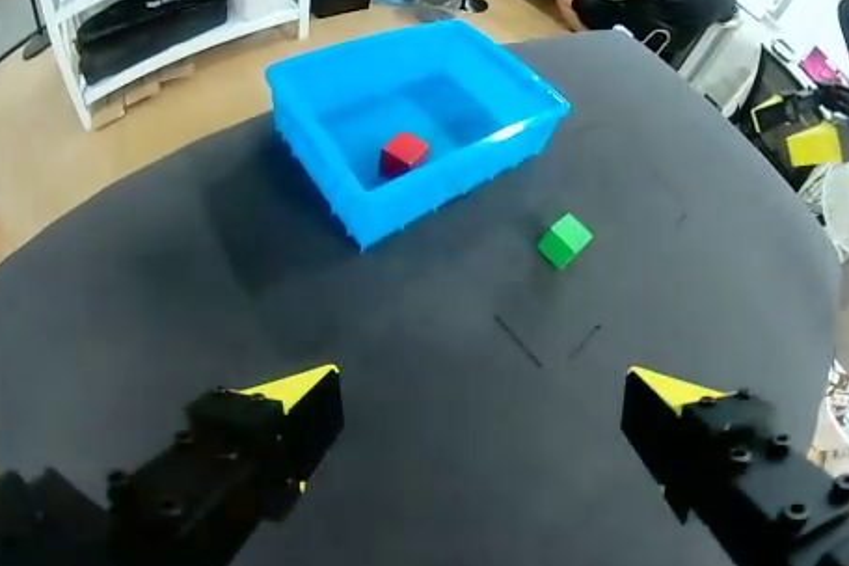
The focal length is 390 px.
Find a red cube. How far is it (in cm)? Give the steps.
Pixel: (408, 148)
Opposite edges: (383, 174), (418, 139)
Apparent span = sqrt((418 - 383)^2 + (174 - 139)^2) = 49 px
Real span: about 4.2 cm
Depth = focal length * real span / apparent span = 390 * 4.2 / 49 = 33.4 cm
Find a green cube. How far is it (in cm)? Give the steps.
Pixel: (565, 241)
Opposite edges: (546, 258), (581, 224)
Apparent span = sqrt((581 - 546)^2 + (258 - 224)^2) = 49 px
Real span: about 4.1 cm
Depth = focal length * real span / apparent span = 390 * 4.1 / 49 = 32.6 cm
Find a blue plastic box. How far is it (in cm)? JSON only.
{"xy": [440, 82], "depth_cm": 42.3}
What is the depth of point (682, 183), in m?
0.469
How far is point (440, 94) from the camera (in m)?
0.412
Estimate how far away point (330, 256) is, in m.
0.277
